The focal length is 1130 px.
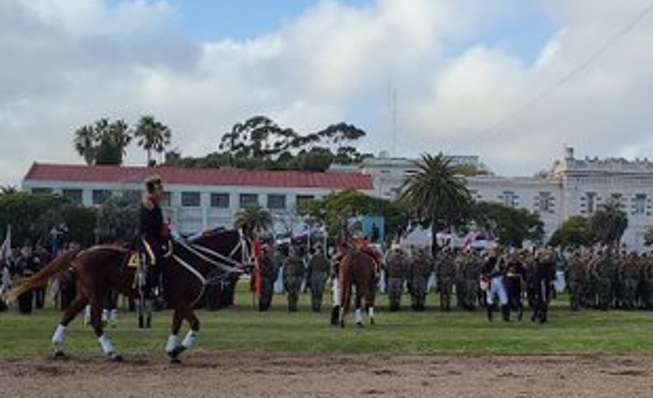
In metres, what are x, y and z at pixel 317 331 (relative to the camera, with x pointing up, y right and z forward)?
(-2.81, -0.19, 23.84)

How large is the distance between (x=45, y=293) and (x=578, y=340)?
1879cm

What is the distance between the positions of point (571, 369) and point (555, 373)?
2.32ft

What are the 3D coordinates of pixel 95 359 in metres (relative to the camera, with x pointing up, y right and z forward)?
(-2.45, -3.51, 17.47)

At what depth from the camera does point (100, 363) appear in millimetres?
16876

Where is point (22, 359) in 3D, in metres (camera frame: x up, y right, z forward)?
(-2.43, -4.60, 17.39)

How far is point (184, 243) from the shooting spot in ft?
59.6

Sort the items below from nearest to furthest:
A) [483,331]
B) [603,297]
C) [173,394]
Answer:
[173,394] → [483,331] → [603,297]

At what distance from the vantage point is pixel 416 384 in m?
14.6

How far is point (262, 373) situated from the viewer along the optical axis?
15.6m

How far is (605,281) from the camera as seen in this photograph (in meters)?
36.6

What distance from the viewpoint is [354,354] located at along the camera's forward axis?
18560 mm

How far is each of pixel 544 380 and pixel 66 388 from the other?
620 centimetres

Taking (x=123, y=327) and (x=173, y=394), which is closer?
(x=173, y=394)

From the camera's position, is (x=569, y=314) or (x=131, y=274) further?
(x=569, y=314)

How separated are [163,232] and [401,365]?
424cm

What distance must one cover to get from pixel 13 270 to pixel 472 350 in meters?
16.7

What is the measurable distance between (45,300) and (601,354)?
20437mm

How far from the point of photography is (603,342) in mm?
21446

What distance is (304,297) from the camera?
1690 inches

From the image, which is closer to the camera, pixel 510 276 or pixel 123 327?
pixel 123 327

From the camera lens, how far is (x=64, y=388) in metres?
14.0

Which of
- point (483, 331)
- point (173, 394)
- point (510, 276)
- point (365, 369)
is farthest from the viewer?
point (510, 276)
